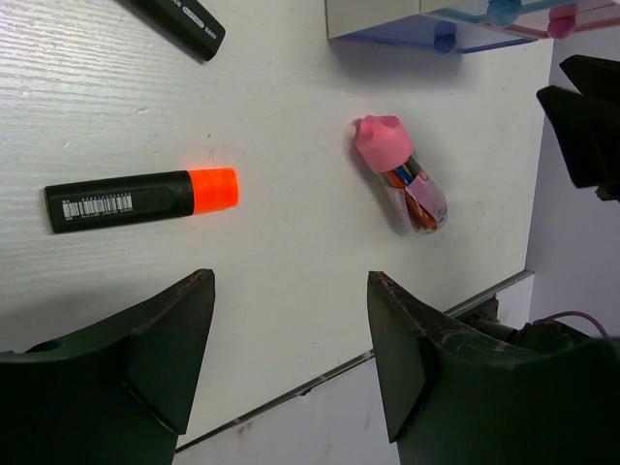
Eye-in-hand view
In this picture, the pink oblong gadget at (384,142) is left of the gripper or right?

Right, judging by the image.

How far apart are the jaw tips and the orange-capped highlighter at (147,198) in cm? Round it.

Something like 11 cm.

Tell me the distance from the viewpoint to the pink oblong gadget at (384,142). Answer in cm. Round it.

Approximately 31 cm.

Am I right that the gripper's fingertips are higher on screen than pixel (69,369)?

Yes.

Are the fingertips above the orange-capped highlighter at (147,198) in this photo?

No.

